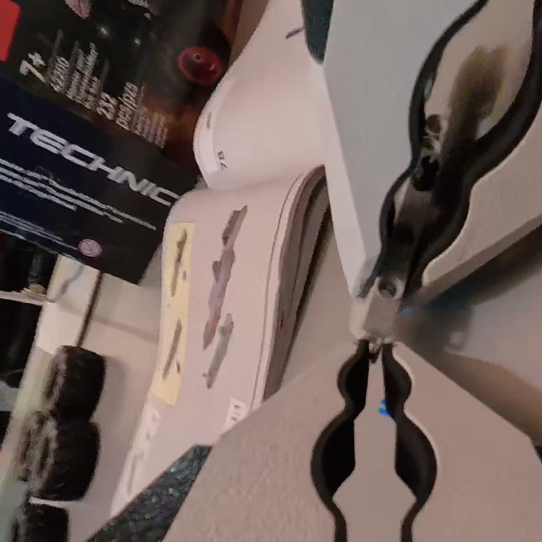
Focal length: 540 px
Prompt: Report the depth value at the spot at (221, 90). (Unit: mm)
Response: I'd say 328mm.

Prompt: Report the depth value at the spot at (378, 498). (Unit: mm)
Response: I'd say 146mm.

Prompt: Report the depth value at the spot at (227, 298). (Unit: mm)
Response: I'd say 248mm.

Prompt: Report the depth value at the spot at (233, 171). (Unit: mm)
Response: I'd say 301mm.

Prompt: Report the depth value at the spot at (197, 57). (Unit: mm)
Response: I'd say 378mm.

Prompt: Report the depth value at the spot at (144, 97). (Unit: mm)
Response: I'd say 355mm.

